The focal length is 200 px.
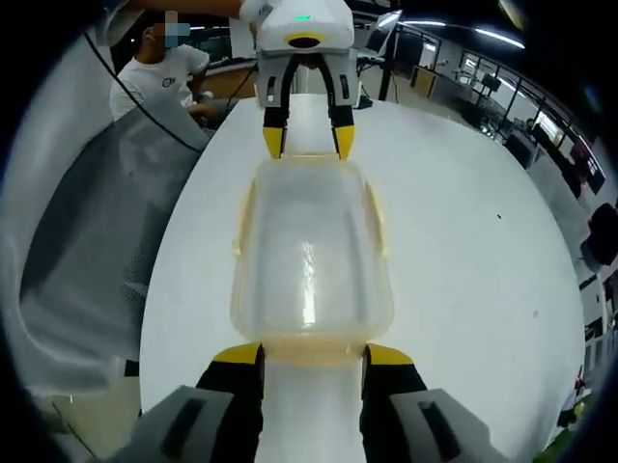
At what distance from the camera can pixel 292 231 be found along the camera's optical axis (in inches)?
8.70

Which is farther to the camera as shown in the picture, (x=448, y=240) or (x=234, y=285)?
(x=448, y=240)

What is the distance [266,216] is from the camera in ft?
0.76

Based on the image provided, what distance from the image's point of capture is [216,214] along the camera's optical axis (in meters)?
0.25

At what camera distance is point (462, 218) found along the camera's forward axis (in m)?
0.27

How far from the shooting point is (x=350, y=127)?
18.2 cm

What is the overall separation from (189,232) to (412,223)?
0.30 metres

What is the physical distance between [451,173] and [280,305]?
0.41 m

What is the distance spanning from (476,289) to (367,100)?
541 millimetres

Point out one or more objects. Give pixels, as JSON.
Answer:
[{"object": "white shirt", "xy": [159, 72]}]

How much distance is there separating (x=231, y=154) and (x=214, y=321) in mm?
285

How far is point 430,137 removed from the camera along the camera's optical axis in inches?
16.02

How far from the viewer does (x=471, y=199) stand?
11.60 inches

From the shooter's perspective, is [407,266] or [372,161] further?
[372,161]

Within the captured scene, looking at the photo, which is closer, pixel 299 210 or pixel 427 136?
pixel 299 210

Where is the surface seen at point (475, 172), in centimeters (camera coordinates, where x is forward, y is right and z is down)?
(35.0, 40.3, -18.0)

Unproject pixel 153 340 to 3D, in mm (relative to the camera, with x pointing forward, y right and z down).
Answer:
(161, -178, 108)

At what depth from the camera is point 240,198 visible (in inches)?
10.51
